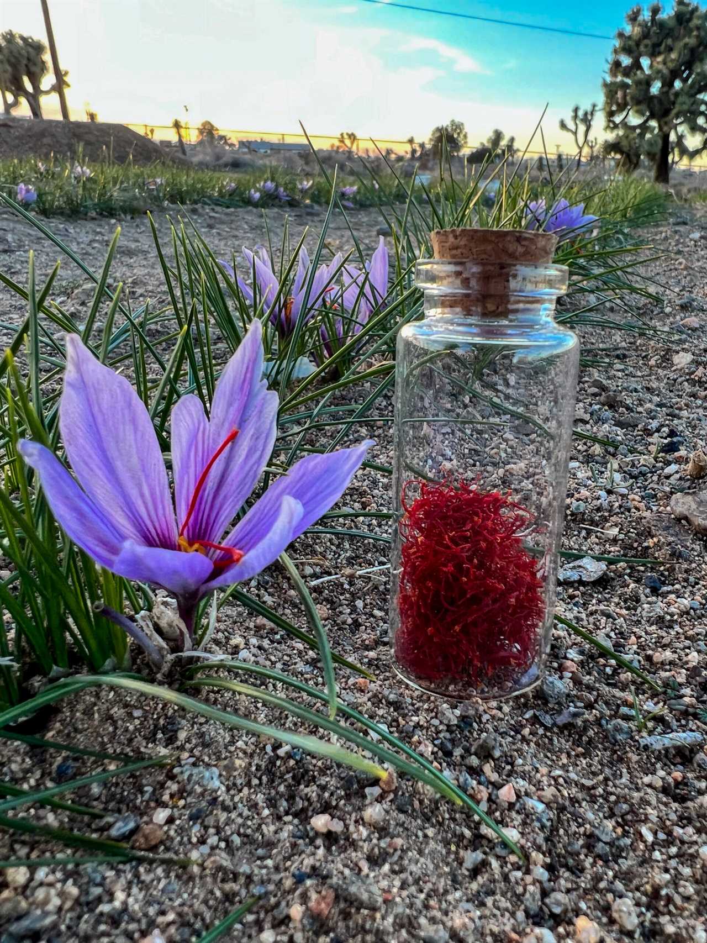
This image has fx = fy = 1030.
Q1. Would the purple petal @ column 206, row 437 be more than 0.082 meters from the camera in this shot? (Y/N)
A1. Y

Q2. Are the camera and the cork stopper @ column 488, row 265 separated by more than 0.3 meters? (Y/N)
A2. N

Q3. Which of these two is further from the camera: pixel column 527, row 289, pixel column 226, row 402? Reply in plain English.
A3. That would be pixel column 527, row 289.

